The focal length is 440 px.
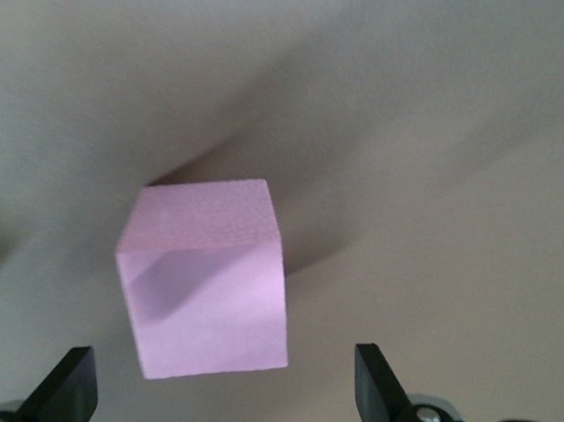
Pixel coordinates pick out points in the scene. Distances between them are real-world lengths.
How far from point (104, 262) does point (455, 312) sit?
19.5cm

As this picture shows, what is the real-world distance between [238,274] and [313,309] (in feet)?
0.34

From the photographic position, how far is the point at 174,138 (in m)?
0.19

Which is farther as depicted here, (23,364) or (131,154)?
(23,364)

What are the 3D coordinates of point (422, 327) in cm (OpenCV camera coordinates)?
(8.0, 6.7, 26.1)

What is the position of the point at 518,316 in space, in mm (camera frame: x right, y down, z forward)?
(137, 61, 266)

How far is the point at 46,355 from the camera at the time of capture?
24.2cm

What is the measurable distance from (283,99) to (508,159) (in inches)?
4.51

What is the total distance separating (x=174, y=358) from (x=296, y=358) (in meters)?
0.11

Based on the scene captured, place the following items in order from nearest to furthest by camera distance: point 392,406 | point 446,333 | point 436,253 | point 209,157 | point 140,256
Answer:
point 392,406 → point 140,256 → point 209,157 → point 436,253 → point 446,333

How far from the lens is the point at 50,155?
0.19 meters

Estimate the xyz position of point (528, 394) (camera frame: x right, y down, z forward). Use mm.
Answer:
(158, 118, 297)

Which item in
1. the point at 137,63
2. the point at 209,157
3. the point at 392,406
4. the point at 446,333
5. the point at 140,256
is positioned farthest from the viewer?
the point at 446,333

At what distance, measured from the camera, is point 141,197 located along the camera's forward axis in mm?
193

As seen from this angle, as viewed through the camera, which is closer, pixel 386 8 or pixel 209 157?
pixel 386 8

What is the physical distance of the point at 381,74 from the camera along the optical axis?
0.629ft

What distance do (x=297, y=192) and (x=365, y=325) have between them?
94 millimetres

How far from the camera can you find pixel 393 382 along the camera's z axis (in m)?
0.13

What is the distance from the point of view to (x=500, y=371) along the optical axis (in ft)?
0.94

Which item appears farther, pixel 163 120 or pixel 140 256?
pixel 163 120

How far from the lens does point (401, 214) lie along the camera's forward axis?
0.740 feet

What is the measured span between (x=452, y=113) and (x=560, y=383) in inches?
8.09

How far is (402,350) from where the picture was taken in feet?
0.88
